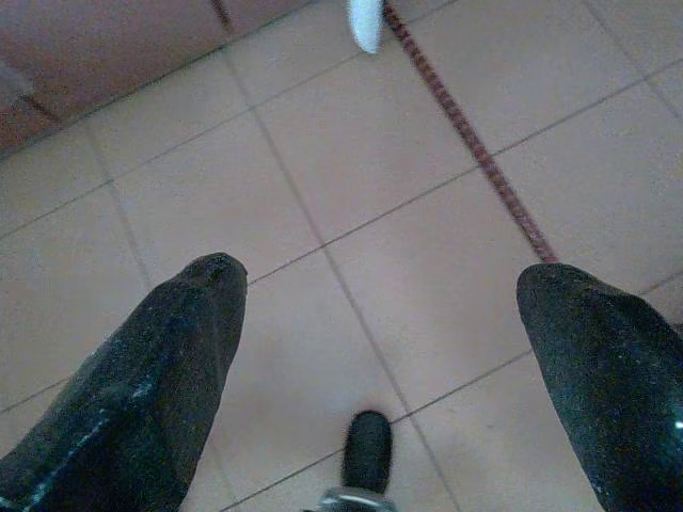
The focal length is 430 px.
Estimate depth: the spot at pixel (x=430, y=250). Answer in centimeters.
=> 69.3 centimeters
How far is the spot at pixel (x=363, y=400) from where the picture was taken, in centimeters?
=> 67.0 centimeters
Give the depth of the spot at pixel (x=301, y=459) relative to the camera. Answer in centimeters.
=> 66.3 centimeters
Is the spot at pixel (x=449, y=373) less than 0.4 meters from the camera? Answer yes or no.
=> No
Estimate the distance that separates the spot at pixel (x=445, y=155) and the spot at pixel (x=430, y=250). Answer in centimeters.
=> 16.8 centimeters
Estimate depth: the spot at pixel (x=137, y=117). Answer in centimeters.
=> 84.2 centimeters
